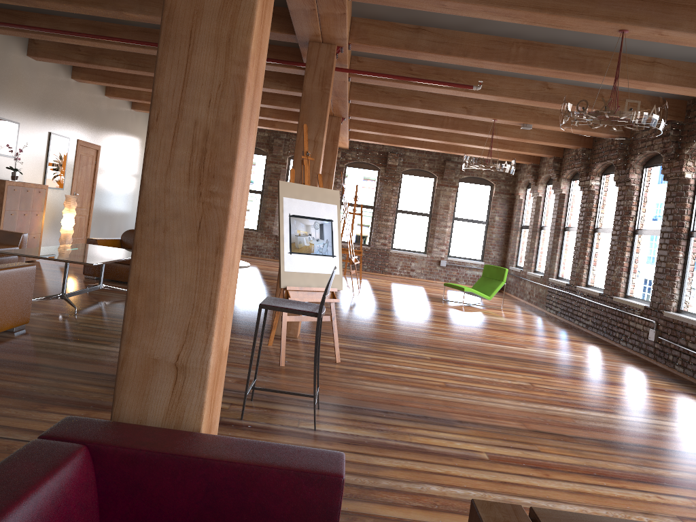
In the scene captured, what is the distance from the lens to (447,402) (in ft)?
15.3

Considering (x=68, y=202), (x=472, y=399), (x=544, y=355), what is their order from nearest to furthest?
(x=472, y=399) → (x=544, y=355) → (x=68, y=202)

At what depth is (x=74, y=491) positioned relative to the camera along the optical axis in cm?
152

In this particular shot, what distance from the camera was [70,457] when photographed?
1.56m

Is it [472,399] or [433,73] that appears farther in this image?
[433,73]

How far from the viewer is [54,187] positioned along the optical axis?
1052cm

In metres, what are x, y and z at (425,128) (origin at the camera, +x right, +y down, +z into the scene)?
(1.40, -1.89, 10.91)

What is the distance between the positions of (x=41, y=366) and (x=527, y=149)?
1010 centimetres

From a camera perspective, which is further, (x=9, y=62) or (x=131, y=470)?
(x=9, y=62)

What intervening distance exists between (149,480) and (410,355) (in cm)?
473

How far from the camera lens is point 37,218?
9.33m

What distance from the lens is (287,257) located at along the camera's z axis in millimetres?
5251

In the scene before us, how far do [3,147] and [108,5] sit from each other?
12.1ft

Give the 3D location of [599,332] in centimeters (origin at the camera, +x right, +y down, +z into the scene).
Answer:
(394, 156, 945)

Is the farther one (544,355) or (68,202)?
(68,202)

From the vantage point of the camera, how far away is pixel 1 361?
4183 mm

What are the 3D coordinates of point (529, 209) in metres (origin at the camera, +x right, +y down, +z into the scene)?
(4.42, -0.57, 14.68)

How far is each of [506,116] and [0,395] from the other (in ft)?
25.2

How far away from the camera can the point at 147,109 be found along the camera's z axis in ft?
44.5

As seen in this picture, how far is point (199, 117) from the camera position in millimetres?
1866

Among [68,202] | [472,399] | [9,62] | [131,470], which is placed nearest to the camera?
[131,470]

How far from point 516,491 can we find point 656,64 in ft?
16.2

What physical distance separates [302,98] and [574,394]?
12.8 ft
